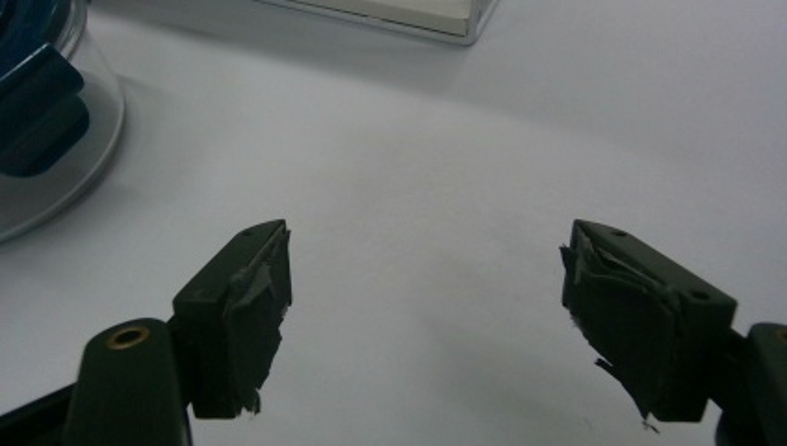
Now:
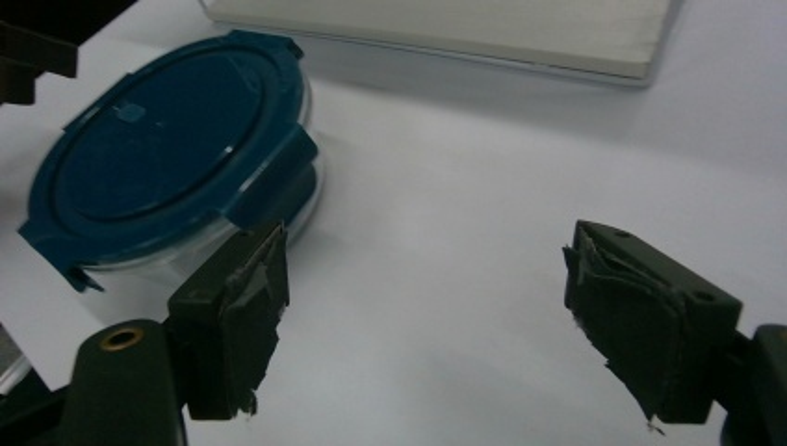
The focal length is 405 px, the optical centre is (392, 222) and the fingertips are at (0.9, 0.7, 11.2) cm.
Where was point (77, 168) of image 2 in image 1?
out of view
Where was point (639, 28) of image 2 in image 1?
out of view
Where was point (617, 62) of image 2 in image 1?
[440, 17]
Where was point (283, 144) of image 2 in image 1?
[23, 64]
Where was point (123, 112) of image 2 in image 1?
out of view
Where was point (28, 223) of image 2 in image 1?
out of view
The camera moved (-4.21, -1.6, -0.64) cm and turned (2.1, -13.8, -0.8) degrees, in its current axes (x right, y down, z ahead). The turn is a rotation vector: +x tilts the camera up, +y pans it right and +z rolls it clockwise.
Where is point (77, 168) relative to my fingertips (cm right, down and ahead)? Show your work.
Same point in image 1: out of view, so can't triangulate
Depth ≈ 19.7 cm
Right of the camera ≈ -15.5 cm
Down from the camera ≈ -2.7 cm
From the fingertips = (right, down, depth) - fingertips = (-15.5, -2.7, 19.7) - (0.9, 0.7, 11.2) = (-16.4, -3.4, 8.5) cm
Between the fingers? no
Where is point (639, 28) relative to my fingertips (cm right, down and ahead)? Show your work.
Same point in image 1: out of view, so can't triangulate
Depth ≈ 22.5 cm
Right of the camera ≈ 13.9 cm
Down from the camera ≈ -10.9 cm
From the fingertips = (right, down, depth) - fingertips = (13.9, -10.9, 22.5) - (0.9, 0.7, 11.2) = (13.0, -11.6, 11.3) cm
Between the fingers? no
